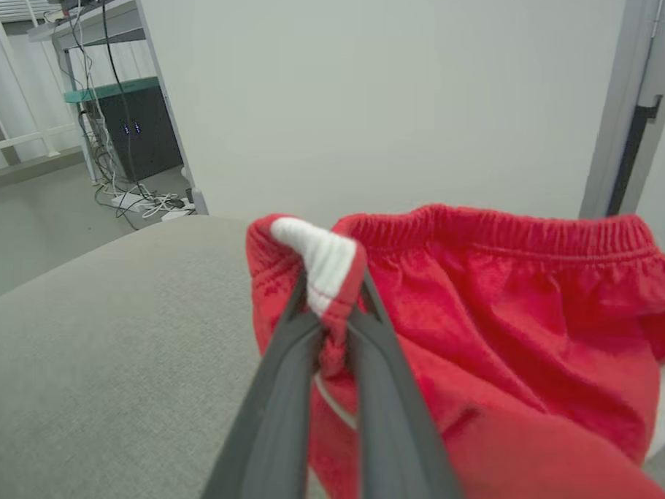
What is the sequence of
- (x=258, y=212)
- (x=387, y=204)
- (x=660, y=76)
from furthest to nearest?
1. (x=258, y=212)
2. (x=387, y=204)
3. (x=660, y=76)

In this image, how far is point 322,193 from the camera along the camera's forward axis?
0.81 metres

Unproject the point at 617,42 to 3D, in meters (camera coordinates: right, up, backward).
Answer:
(0.347, 0.253, -0.416)

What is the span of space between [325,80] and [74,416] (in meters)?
0.63

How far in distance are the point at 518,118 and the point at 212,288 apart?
0.48 metres

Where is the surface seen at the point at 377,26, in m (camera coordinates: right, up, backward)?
(0.072, 0.363, -0.577)

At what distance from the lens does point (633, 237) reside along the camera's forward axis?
0.516 feet

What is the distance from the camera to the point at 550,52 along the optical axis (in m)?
0.46

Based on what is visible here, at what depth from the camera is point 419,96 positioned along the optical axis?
58.9cm

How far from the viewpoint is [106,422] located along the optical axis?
25.7cm

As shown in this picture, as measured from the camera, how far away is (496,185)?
576mm

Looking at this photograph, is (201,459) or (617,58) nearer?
(201,459)

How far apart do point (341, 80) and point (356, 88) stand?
0.111 ft

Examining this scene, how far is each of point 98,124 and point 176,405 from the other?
70.37 inches

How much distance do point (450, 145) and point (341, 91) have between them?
0.23m

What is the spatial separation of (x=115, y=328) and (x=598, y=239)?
1.276 feet

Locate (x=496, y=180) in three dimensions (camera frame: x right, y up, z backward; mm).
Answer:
(265, 112, -573)

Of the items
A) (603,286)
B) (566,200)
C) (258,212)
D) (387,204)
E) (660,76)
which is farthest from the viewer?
(258,212)

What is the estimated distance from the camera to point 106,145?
168.1cm

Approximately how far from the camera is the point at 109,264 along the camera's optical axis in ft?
1.54

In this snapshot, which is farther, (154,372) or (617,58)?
(617,58)

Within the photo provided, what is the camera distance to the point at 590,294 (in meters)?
0.17
